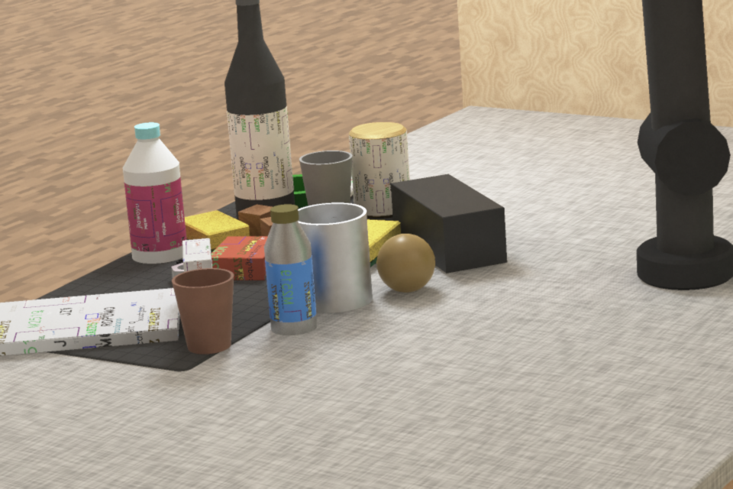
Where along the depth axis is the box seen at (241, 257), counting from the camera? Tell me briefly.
2.41 metres, roughly.
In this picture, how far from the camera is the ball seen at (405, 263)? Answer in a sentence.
Its depth is about 2.31 metres.
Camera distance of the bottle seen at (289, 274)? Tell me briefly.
Close to 2.21 metres.
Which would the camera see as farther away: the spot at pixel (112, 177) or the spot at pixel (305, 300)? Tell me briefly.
Farther: the spot at pixel (112, 177)
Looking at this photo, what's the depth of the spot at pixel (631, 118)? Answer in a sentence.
That's 3.05 metres.
